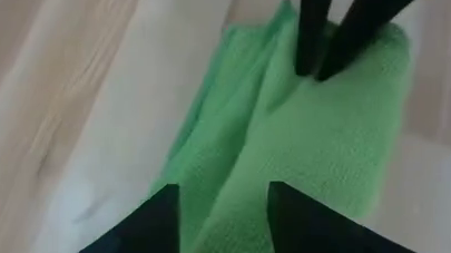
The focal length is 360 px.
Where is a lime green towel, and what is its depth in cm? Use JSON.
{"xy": [281, 127], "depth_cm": 15.4}
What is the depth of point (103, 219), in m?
0.157
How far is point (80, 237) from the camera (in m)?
0.155
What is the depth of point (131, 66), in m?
0.178
